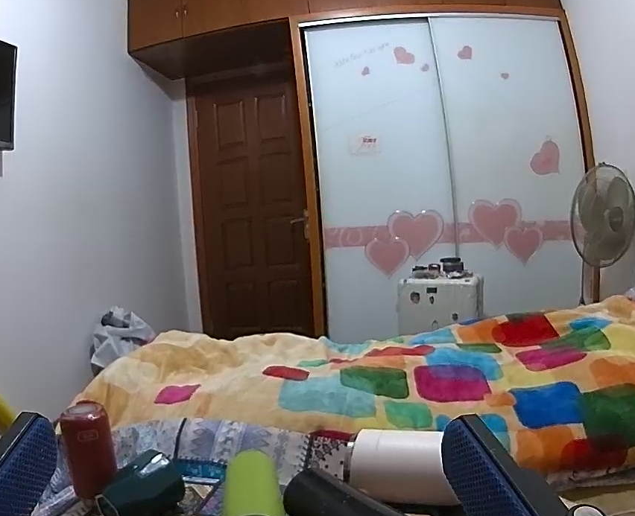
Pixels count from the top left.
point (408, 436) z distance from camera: 47 centimetres
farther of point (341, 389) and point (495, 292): point (495, 292)
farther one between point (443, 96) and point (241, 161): point (241, 161)
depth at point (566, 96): 213 centimetres
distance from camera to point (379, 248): 236 centimetres
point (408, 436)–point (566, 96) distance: 235 centimetres
